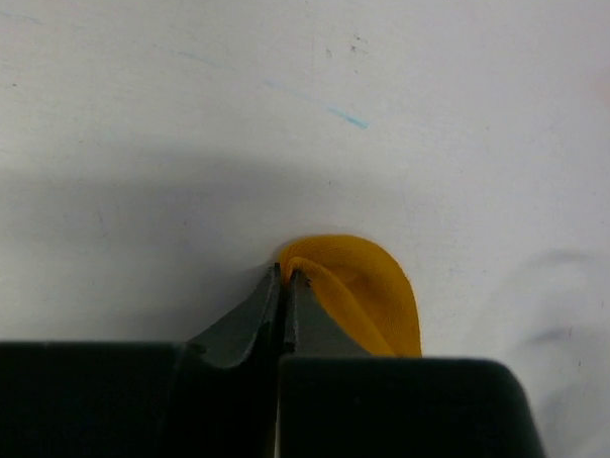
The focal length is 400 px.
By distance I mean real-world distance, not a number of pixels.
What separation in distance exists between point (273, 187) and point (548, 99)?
22.3cm

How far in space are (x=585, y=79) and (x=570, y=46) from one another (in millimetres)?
33

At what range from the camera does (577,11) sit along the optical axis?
0.925ft

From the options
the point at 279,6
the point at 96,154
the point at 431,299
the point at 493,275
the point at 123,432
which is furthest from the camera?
the point at 493,275

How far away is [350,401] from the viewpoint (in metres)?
0.03

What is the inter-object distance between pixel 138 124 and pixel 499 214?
207mm

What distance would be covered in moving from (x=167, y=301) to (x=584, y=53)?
338 millimetres

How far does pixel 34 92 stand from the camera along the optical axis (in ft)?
0.35

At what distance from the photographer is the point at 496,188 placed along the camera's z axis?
0.23m

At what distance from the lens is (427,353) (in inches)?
8.17

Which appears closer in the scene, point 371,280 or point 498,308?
point 371,280

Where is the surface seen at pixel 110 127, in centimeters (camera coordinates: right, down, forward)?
(-5.8, -3.0, 11.7)

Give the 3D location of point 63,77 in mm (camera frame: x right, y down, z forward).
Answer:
(-68, -43, 110)

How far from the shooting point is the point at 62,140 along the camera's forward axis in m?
0.11

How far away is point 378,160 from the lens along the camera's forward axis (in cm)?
17.9

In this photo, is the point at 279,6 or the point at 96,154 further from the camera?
the point at 279,6

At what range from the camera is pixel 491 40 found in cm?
22.5

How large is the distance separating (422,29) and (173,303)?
17.0 centimetres

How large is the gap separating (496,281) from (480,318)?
0.086 ft

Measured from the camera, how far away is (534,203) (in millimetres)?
262

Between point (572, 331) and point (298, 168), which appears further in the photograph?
point (572, 331)

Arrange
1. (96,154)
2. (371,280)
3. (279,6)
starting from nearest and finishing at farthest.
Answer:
(96,154) < (279,6) < (371,280)

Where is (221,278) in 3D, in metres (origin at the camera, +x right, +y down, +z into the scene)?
(-0.029, 0.018, 0.140)
